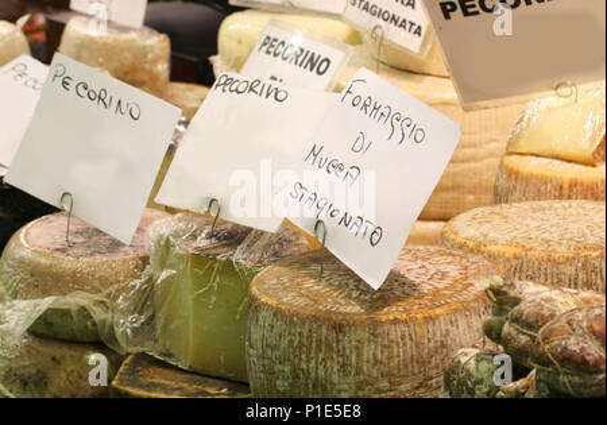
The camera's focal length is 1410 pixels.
Question: How long is the small cheese round at (363, 325), measured along its longest visible side? Use a full sentence.
Answer: In the real world, the longest dimension of the small cheese round at (363, 325) is about 19.5 centimetres.

